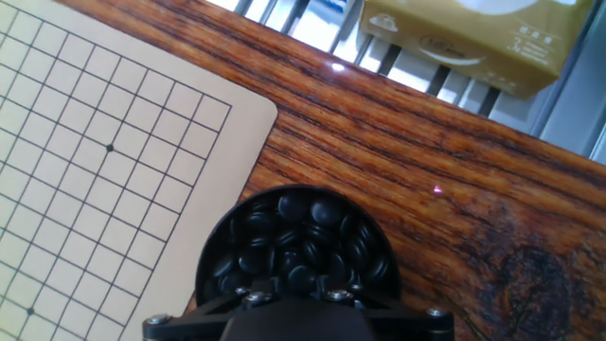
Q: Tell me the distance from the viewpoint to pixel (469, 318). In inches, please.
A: Estimated at 12.0 inches.
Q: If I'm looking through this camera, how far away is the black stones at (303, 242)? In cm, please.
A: Approximately 27.7 centimetres.
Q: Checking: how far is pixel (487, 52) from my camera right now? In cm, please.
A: Its depth is about 27.3 centimetres.
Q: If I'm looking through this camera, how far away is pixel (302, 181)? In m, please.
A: Its depth is about 0.318 metres.
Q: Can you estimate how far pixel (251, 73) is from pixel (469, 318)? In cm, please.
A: Straight line: 23.9 centimetres.
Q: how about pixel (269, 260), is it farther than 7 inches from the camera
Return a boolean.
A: True
